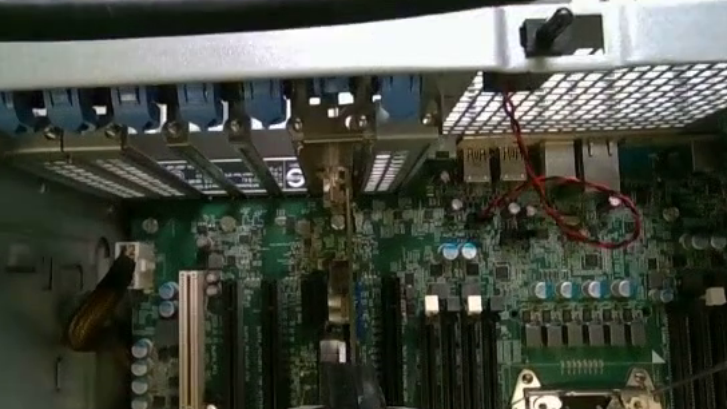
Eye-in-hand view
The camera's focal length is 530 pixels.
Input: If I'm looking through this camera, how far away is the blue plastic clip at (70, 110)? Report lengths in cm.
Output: 15.7
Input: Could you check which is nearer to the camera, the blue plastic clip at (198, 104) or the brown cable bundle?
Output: blue plastic clip
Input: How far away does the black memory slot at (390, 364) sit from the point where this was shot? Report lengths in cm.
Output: 26.6
